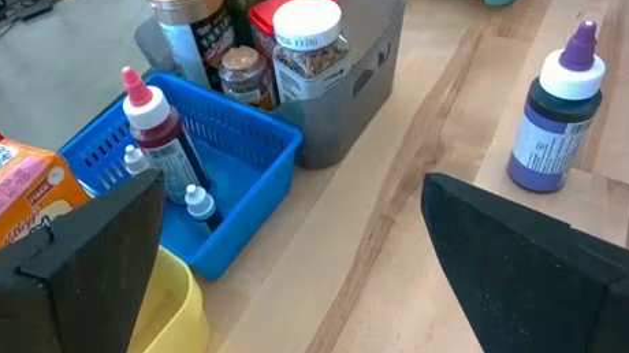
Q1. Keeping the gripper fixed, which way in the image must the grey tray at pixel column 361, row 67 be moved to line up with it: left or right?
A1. left

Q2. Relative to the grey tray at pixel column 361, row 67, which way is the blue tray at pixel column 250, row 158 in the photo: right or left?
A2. left

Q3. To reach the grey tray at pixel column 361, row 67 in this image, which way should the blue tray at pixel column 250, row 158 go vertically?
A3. up

